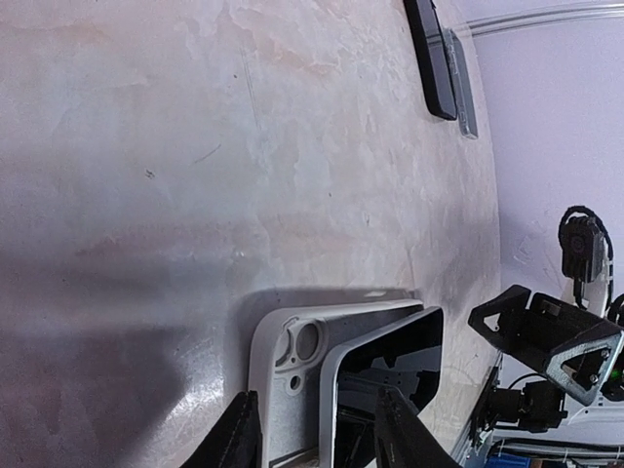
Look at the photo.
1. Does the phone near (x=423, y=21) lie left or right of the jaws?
right
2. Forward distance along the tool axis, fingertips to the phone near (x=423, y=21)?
27.5cm
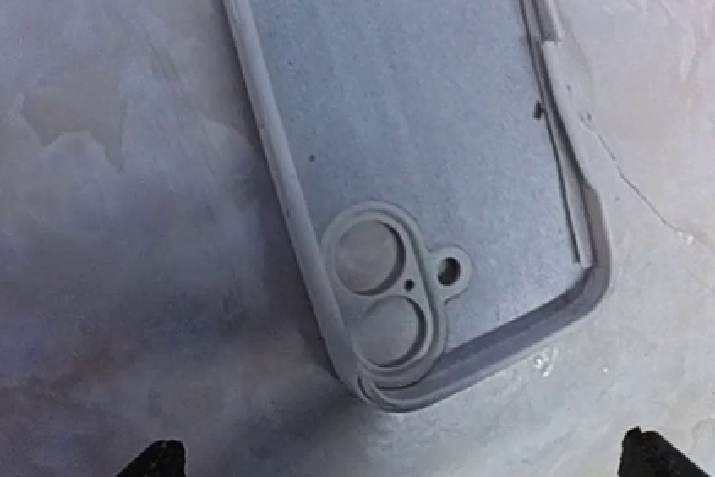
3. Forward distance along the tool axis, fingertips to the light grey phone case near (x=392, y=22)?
7.6cm
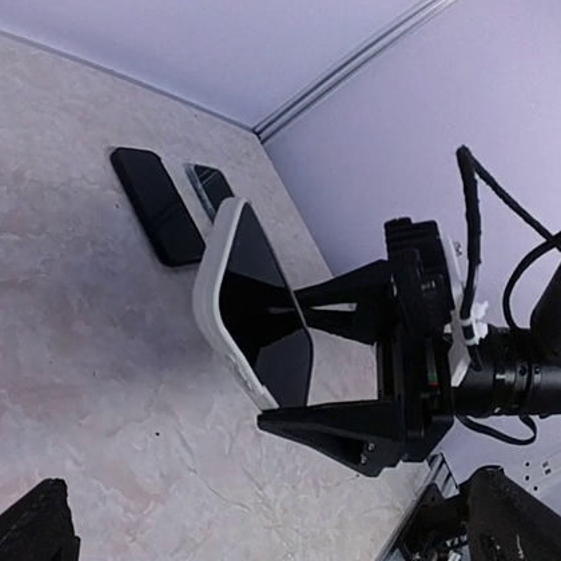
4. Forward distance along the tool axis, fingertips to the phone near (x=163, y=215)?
41.2cm
